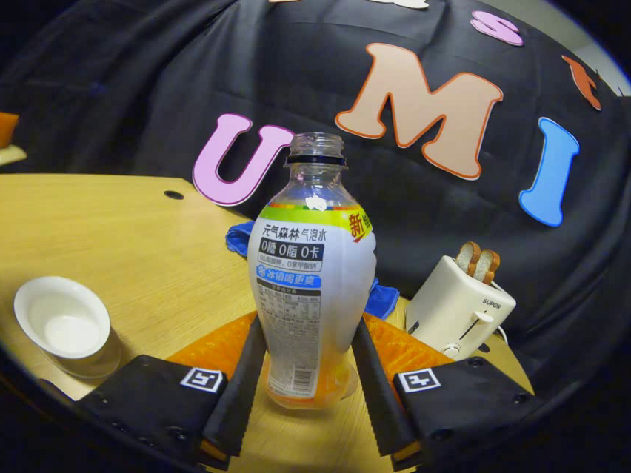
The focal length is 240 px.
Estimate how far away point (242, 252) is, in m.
0.46
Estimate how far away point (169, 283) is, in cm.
28.5
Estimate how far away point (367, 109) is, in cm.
52.6
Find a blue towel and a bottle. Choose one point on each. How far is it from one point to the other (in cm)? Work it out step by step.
Blue towel: pixel (383, 296), depth ~ 46.4 cm
Bottle: pixel (310, 249), depth ~ 8.8 cm
Offset in the image plane ~ 24.2 cm
Depth offset = 46.4 - 8.8 = 37.6 cm
Total distance = sqrt(offset in the image plane**2 + depth offset**2) = sqrt(24.2**2 + 37.6**2) = 44.7 cm
